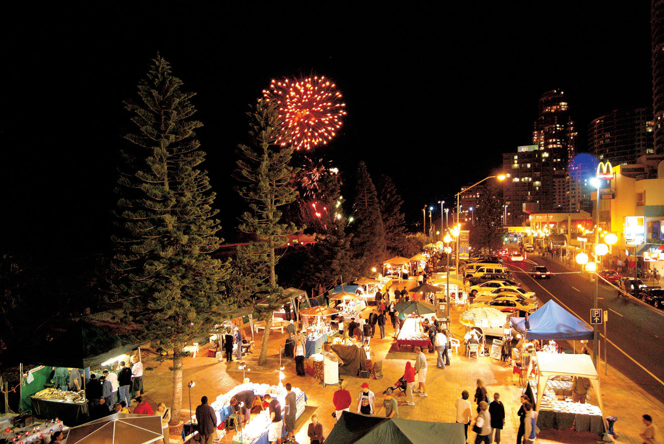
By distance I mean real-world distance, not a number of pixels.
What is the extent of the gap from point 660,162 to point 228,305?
5722cm

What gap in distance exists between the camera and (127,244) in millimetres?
13727

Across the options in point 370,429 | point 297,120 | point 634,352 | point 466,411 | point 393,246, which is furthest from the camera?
point 393,246

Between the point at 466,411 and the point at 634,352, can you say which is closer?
the point at 466,411

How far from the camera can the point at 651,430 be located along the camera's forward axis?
7367 mm

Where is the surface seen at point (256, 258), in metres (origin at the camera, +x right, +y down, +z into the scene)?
(-3.03, 1.44, 15.60)

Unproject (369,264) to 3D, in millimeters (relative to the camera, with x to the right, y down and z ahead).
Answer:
(3131, 3603, 32906)

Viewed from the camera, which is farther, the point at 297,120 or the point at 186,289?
the point at 297,120

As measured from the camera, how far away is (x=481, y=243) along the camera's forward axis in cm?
6238

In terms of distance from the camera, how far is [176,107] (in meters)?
11.5

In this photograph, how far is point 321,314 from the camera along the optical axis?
17922mm

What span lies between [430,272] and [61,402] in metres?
33.8

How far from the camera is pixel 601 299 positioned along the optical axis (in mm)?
27734

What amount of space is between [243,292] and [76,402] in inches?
246

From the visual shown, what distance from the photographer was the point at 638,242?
4569cm

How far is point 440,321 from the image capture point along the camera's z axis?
18438 mm

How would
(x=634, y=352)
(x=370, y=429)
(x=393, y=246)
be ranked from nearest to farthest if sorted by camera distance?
(x=370, y=429) < (x=634, y=352) < (x=393, y=246)

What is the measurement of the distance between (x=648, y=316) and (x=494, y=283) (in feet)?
28.6

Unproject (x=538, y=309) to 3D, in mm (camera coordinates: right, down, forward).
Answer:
(7190, 3064, 13594)

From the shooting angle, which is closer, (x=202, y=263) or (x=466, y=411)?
(x=466, y=411)

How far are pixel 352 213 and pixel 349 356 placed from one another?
2563 centimetres

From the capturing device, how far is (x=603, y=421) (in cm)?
935

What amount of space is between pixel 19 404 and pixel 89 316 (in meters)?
3.04
